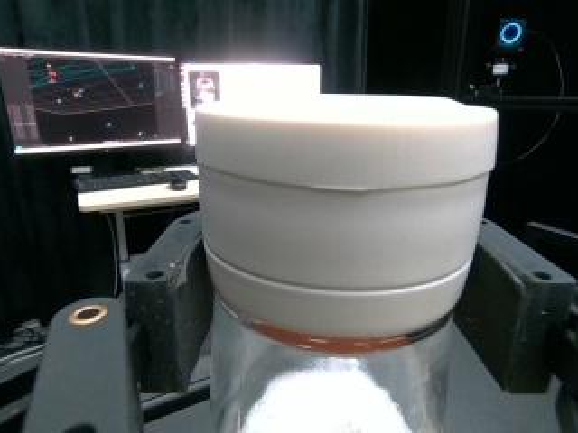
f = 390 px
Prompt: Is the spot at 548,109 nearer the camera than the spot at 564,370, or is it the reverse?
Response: spot at 564,370

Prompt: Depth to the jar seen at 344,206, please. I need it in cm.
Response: 6.0

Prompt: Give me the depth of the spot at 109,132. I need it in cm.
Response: 148.0

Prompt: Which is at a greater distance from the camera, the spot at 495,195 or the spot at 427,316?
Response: spot at 495,195

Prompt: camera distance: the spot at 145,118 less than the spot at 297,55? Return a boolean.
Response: True

